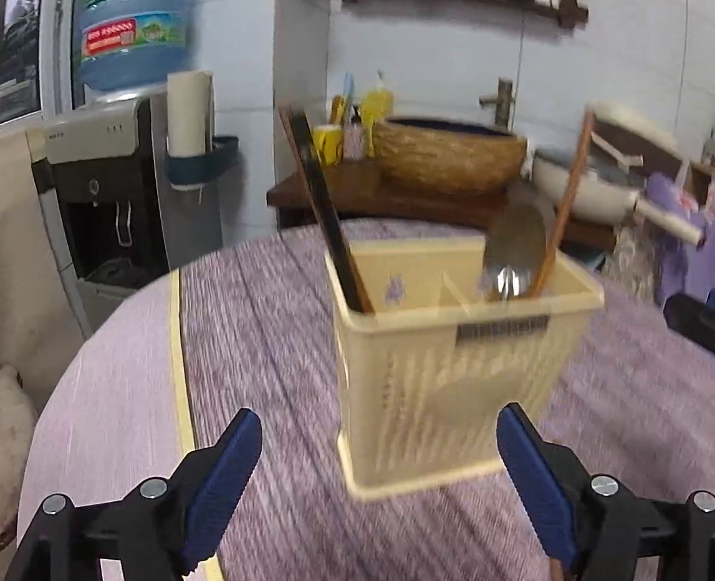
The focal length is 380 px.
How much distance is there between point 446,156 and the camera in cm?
74.0

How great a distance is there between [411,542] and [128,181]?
0.74 meters

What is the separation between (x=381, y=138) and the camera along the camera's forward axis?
817 mm

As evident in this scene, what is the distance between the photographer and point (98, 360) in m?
0.33

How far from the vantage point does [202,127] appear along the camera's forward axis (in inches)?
25.19

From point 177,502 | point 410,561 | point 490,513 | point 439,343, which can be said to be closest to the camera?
point 177,502

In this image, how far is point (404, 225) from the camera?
64.5cm

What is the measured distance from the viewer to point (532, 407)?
0.22 meters

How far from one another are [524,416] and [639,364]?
37.4cm

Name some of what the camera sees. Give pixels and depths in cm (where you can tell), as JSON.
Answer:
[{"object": "cream utensil basket", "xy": [457, 363], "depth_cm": 17.4}, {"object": "metal spoon", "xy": [512, 252], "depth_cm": 21.3}, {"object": "purple-clothed round table", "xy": [265, 363], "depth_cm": 34.7}, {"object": "brown stick", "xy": [564, 201]}, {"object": "water dispenser", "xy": [127, 189]}]

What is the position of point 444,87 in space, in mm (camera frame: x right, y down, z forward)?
(255, -622, 1028)

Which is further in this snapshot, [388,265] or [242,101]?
[242,101]

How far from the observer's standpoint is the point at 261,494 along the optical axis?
23.2 centimetres

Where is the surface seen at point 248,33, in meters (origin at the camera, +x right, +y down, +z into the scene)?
(-0.253, -0.582, 0.697)

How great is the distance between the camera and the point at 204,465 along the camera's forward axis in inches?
3.17

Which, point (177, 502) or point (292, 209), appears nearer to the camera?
point (177, 502)

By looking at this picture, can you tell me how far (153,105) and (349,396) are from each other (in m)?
0.68

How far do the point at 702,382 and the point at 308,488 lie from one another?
46.2 centimetres
